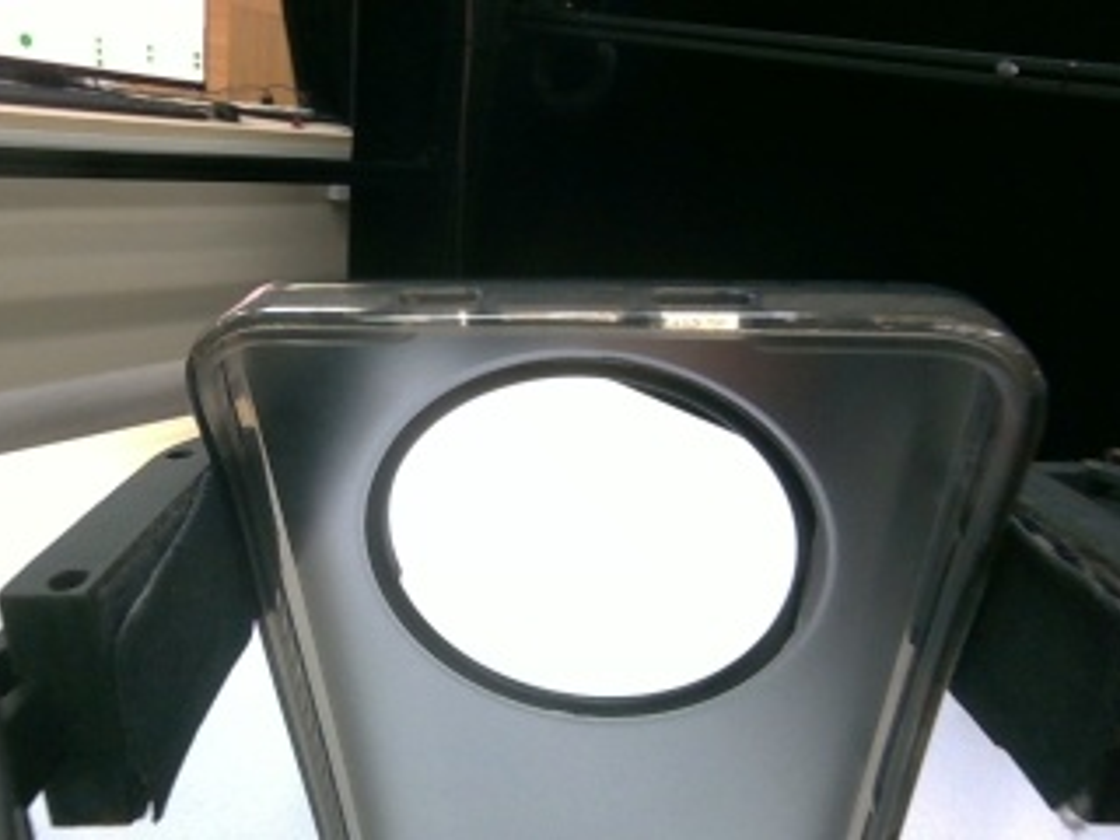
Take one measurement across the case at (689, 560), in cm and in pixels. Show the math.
Real span ≈ 7.5 cm
Endpoints: (246, 560), (981, 560)
Apparent span = 981 − 246 = 735 px
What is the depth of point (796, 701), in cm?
8.4
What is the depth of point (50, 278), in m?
1.41
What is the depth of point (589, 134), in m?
1.50
